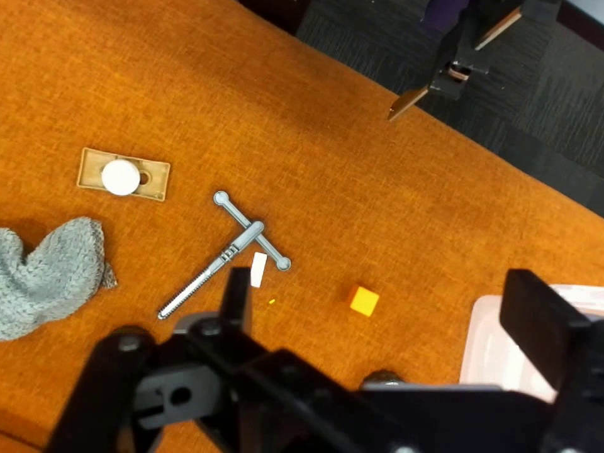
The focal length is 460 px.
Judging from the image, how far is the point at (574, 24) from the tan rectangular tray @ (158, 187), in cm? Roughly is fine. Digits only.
41
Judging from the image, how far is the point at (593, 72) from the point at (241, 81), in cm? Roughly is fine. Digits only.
97
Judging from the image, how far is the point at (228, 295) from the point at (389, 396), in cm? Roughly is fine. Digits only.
6
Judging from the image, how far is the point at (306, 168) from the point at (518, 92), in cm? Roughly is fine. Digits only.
77
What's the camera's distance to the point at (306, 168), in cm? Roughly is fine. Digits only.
53
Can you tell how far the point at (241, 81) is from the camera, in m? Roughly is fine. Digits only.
0.53
